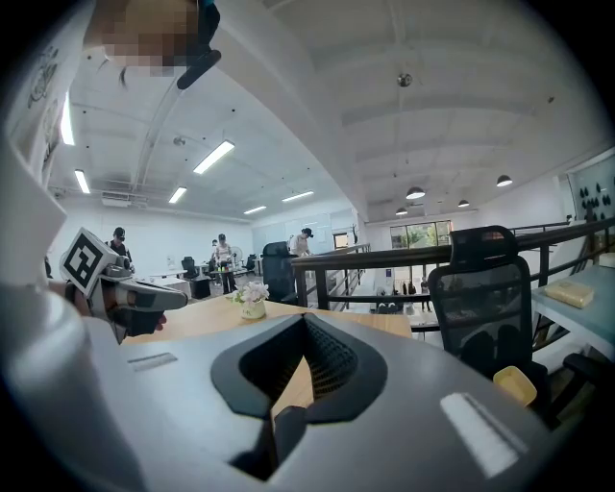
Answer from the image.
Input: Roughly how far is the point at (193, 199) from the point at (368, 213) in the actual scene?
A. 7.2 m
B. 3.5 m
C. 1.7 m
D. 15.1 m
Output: A
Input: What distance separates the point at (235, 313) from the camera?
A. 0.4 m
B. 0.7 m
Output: B
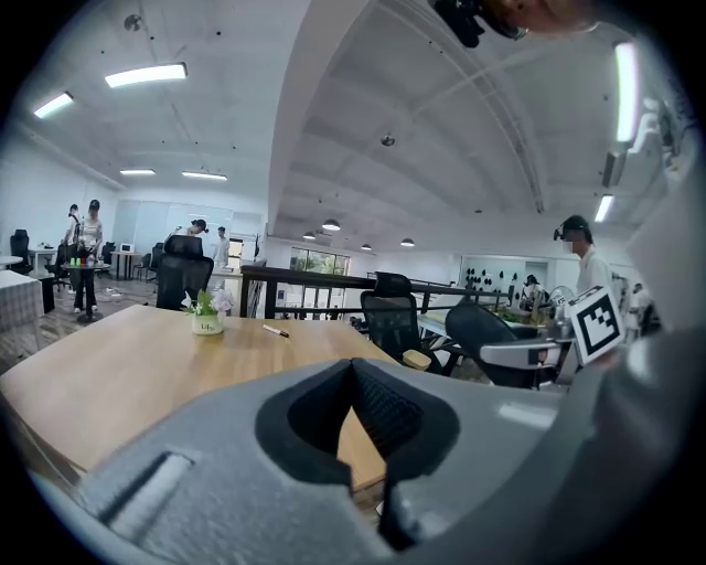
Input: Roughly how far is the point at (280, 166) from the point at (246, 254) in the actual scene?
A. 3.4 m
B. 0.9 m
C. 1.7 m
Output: A
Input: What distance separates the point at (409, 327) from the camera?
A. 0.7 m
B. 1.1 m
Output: B
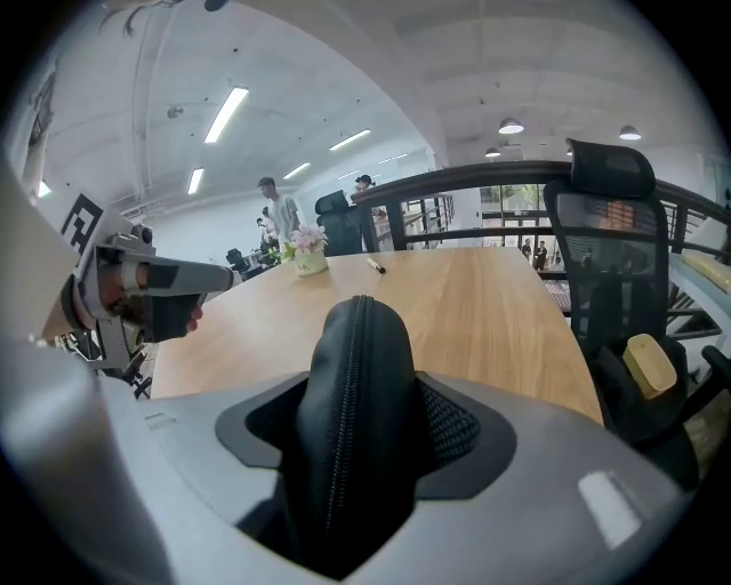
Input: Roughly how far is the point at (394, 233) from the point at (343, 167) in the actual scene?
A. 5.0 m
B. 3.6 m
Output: A
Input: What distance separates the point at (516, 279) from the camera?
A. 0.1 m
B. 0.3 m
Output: B
